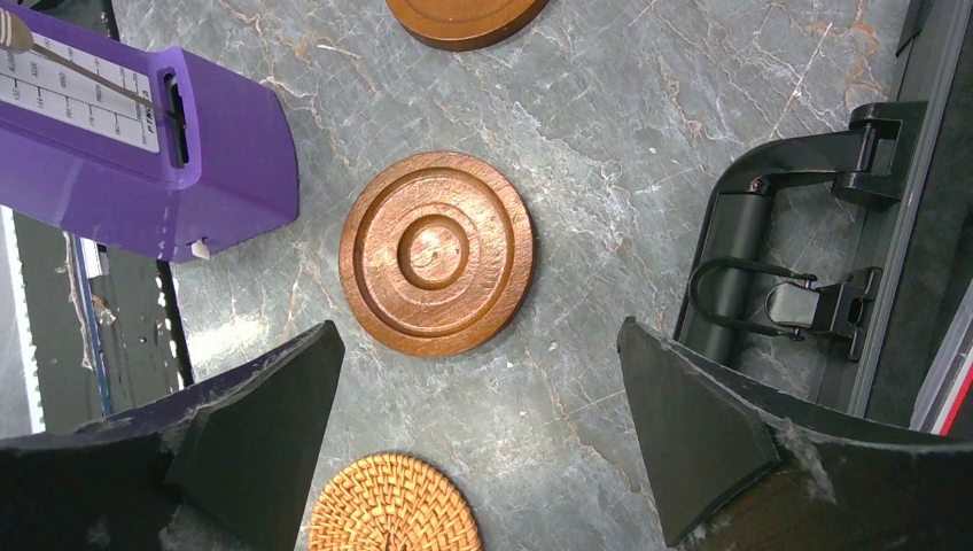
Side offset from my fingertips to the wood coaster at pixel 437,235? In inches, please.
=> Something like 0.9 inches left.
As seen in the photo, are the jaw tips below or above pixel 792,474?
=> The jaw tips appear above pixel 792,474 in the photo.
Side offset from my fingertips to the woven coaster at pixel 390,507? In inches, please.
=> Something like 1.8 inches left.
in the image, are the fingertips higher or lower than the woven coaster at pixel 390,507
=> In the image, the fingertips appear higher than the woven coaster at pixel 390,507.
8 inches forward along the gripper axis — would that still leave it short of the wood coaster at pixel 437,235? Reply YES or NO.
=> NO
